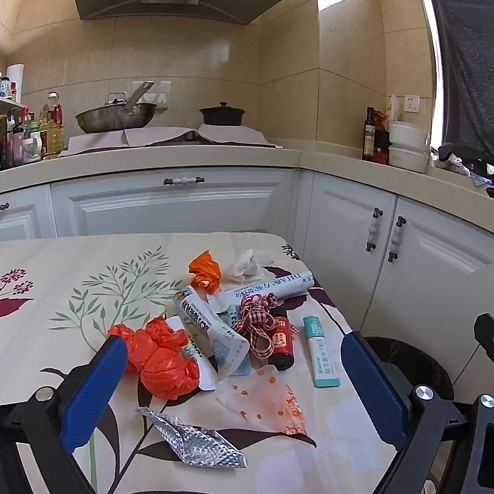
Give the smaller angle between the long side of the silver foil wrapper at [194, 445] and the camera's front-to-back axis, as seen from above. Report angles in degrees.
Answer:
74
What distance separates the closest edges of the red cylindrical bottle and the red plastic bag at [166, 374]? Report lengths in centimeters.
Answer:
6
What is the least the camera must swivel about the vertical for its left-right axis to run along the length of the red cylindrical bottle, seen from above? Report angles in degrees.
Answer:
89
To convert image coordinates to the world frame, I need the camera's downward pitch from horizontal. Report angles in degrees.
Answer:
22
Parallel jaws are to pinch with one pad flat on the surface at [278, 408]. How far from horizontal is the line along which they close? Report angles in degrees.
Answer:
86
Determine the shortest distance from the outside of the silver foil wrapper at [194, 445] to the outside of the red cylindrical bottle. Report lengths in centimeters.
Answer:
9
